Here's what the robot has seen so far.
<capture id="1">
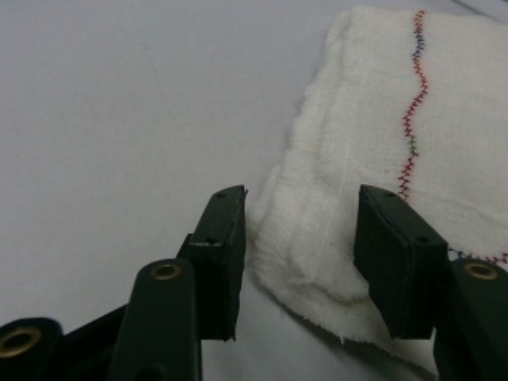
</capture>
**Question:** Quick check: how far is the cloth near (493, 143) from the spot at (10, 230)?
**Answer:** 17.6 centimeters.

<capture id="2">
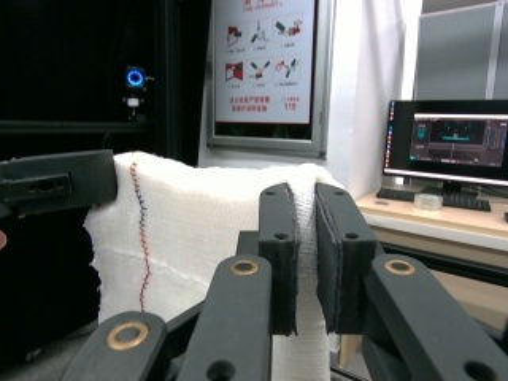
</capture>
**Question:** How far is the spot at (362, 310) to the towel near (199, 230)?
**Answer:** 8.4 centimeters.

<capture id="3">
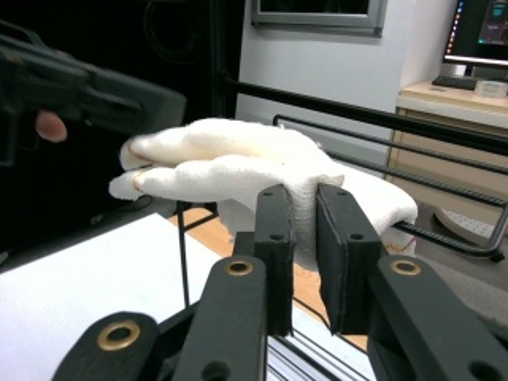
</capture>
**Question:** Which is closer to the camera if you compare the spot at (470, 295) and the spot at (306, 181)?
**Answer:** The spot at (306, 181).

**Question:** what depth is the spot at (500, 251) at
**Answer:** 148.0 centimeters.

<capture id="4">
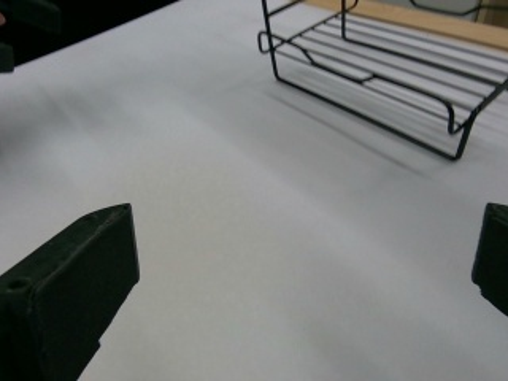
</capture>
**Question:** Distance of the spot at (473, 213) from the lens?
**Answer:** 20.7 centimeters.

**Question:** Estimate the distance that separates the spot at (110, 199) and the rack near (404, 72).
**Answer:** 29.1 centimeters.

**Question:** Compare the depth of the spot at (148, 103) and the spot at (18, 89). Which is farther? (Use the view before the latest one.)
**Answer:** The spot at (148, 103).

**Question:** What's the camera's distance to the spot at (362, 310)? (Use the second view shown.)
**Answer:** 7.7 centimeters.

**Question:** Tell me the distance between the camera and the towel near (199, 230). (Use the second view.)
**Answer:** 14.5 centimeters.

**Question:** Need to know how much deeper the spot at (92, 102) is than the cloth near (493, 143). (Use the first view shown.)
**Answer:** 5.2 centimeters.

